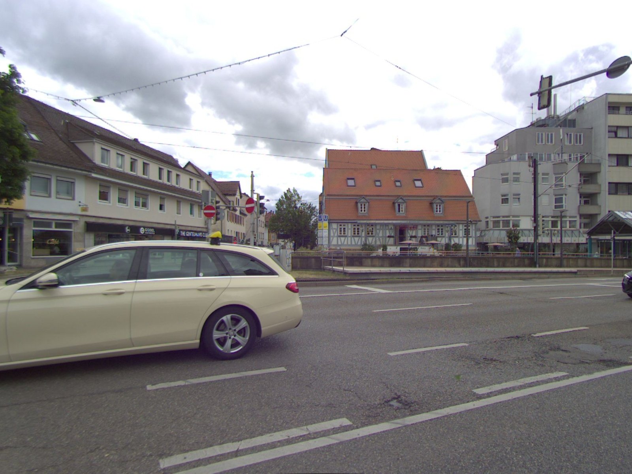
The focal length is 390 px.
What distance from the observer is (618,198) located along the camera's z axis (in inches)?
2107

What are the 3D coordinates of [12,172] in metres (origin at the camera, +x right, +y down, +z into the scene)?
(-14.40, -2.96, 18.81)

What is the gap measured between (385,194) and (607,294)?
36673mm

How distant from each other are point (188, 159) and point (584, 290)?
178ft

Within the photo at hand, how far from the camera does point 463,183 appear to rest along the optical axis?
49551 millimetres

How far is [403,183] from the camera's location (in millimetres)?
49160

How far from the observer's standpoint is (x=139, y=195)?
3616 cm

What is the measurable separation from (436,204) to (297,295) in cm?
4387

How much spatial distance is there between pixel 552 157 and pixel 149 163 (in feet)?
176

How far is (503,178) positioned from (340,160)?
25.2 metres

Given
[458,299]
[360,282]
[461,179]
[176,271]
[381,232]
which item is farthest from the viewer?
[461,179]

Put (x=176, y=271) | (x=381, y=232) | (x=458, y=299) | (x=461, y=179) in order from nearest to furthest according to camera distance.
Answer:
(x=176, y=271) → (x=458, y=299) → (x=381, y=232) → (x=461, y=179)

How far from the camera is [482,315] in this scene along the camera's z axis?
785 centimetres

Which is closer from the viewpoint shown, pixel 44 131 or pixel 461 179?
pixel 44 131

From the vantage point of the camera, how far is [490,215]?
5586cm

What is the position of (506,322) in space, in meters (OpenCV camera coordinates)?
(3.58, 1.55, 7.22)

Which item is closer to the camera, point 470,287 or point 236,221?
point 470,287

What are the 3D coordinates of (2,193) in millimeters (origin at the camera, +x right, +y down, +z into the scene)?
(-14915, -1977, 18923)

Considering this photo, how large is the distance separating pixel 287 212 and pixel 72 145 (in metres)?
31.7

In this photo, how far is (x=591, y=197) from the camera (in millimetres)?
55042

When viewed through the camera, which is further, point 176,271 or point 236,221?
point 236,221

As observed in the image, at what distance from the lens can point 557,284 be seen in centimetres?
1390

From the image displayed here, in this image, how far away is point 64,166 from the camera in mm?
27530
